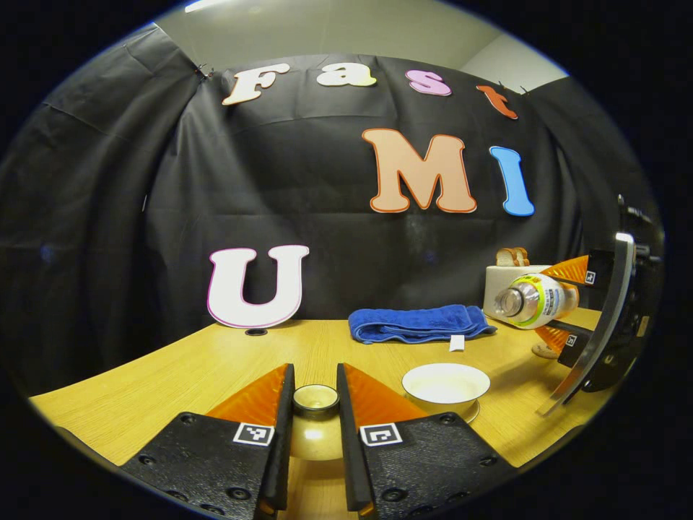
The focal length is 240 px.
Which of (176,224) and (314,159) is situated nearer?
(176,224)

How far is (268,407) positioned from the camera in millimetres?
82

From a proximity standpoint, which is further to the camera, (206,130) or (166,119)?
(206,130)

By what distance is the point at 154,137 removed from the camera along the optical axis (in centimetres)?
45.6

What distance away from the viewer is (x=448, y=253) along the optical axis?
2.292 ft

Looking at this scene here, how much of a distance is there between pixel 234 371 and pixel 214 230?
0.539 m

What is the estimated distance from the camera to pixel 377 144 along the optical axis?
676mm

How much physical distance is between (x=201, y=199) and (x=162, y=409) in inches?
27.85

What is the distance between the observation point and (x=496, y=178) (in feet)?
2.267

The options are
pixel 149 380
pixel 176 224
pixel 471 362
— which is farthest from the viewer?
pixel 176 224

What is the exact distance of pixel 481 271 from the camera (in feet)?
2.307

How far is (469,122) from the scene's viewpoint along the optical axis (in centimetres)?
69.0

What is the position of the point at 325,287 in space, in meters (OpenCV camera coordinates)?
(-0.064, 0.096, 0.692)

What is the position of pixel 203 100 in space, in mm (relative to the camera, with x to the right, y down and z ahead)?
(-577, -792, 618)

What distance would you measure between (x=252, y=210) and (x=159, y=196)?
0.323 m

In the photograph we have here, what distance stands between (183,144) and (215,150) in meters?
0.135

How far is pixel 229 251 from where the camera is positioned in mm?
640

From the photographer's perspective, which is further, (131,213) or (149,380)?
(131,213)

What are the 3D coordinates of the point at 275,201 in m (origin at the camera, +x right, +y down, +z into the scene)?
(-0.223, -0.215, 0.689)

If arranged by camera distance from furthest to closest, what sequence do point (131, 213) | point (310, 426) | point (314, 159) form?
1. point (314, 159)
2. point (131, 213)
3. point (310, 426)

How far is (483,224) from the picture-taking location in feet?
2.263

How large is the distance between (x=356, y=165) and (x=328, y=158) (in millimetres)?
94

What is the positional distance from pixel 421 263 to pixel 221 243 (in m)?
0.638
